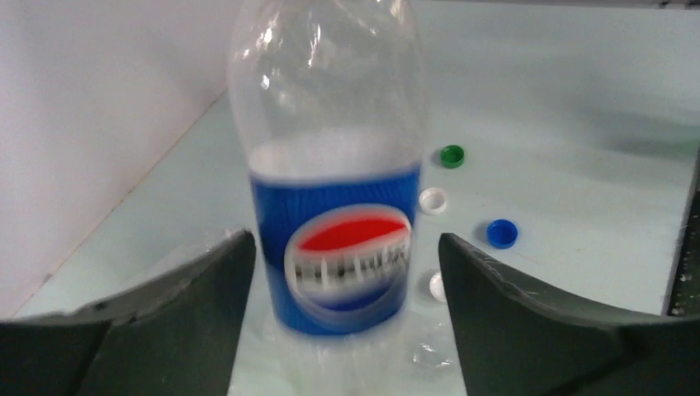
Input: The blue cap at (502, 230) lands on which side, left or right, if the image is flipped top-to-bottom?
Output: right
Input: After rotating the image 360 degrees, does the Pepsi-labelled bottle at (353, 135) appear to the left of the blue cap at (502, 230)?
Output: yes
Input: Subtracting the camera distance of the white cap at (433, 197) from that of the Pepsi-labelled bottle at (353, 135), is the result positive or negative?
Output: negative
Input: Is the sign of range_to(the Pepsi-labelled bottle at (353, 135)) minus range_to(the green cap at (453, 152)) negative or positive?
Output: negative
